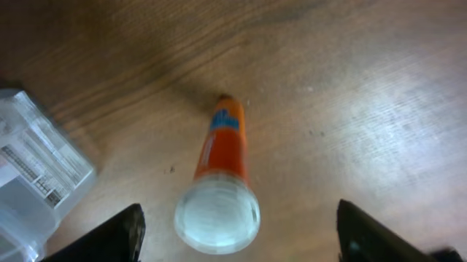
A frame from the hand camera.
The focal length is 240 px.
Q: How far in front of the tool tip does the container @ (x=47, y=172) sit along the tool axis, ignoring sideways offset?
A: The remaining forward travel before the fingers are even with the container @ (x=47, y=172) is 8.5 centimetres.
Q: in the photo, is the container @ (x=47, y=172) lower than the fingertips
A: No.
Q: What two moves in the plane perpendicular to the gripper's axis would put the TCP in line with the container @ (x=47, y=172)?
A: Aligning the claw with the container @ (x=47, y=172) in the tool frame takes 14.9 centimetres left and 3.9 centimetres down.
